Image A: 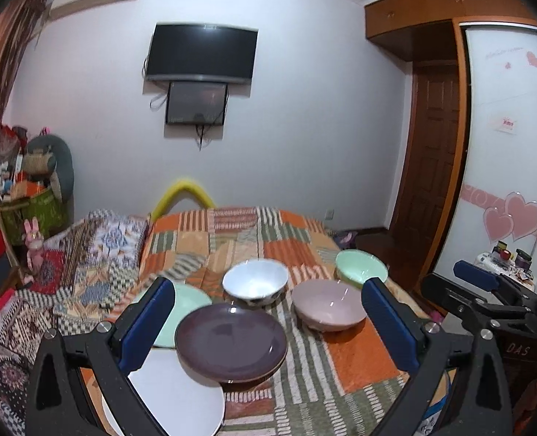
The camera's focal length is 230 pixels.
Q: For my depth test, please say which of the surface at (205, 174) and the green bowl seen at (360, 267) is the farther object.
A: The surface at (205, 174)
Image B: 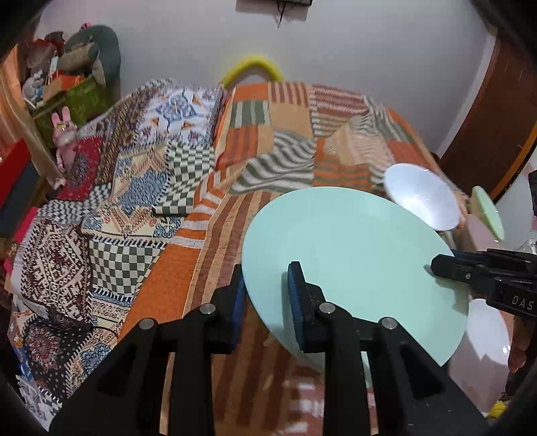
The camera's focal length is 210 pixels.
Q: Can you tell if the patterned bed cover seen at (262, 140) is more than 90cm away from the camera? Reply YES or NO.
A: NO
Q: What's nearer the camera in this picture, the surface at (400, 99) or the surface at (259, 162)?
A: The surface at (259, 162)
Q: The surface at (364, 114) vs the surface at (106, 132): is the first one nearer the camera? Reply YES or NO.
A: NO
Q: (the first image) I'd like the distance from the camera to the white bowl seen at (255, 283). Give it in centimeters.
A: 52cm
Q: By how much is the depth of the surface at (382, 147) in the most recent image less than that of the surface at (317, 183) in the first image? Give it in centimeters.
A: 146cm
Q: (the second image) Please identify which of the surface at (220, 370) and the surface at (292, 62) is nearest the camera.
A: The surface at (220, 370)
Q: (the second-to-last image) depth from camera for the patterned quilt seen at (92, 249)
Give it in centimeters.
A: 60cm
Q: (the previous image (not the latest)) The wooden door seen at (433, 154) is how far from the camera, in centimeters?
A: 168cm
